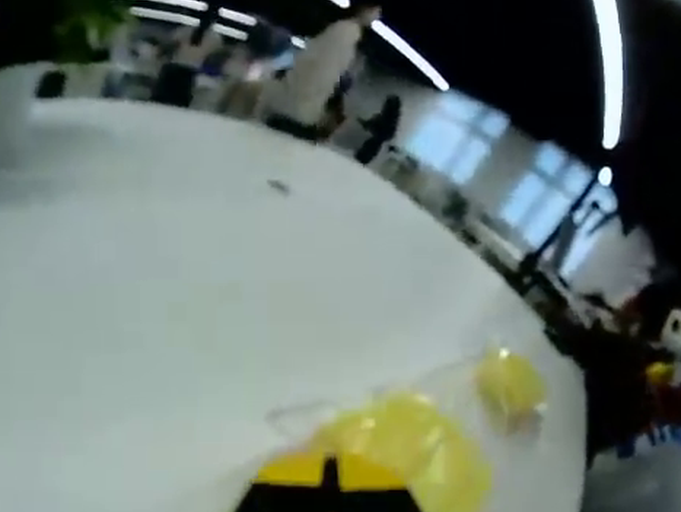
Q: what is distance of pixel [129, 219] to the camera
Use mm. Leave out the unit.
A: 219
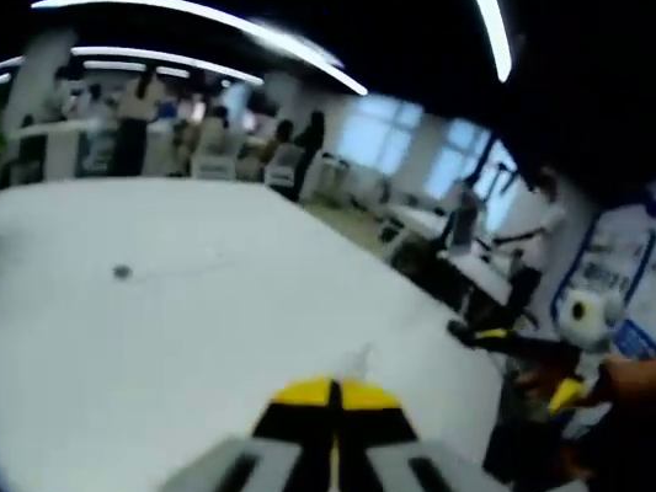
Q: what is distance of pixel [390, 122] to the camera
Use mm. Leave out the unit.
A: 4355
